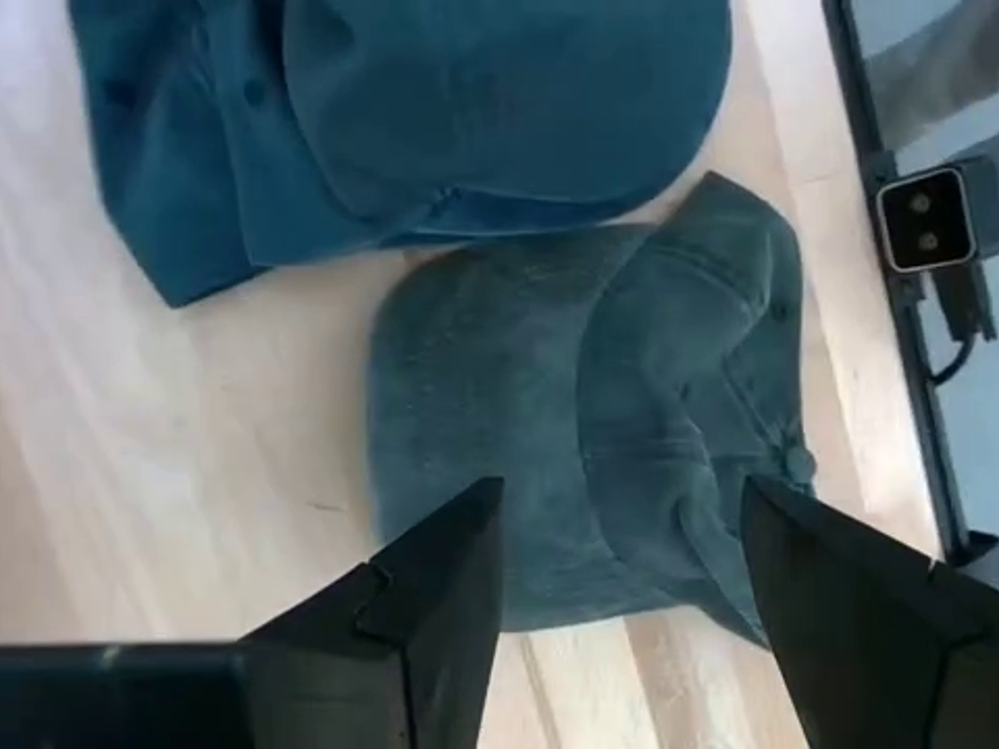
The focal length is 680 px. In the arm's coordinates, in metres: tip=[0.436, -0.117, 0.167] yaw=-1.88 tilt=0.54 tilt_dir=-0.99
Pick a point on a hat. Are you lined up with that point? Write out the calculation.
Hat: at (583, 365)
Spot straight below the gripper: (466, 462)
Gap right in the image ~ 0.036 m
Gap up in the image ~ 0.031 m
Image right, in the arm's axes = (cos(yaw), sin(yaw)) = (cos(-1.88), sin(-1.88)) = (-0.304, -0.953)
Image up, in the arm's axes = (-sin(yaw), cos(yaw)) = (0.953, -0.304)
Move = gap right * image right + gap up * image up = 0.036 * (-0.304, -0.953) + 0.031 * (0.953, -0.304) = (0.019, -0.044) m
Goal = tip + move = (0.436, -0.117) + (0.019, -0.044) = (0.455, -0.161) m
Distance to move = sqrt(0.019**2 + (-0.044)**2) = 0.048 m
Lined up (within 0.02 m)? 0.048 >= 0.02, so no
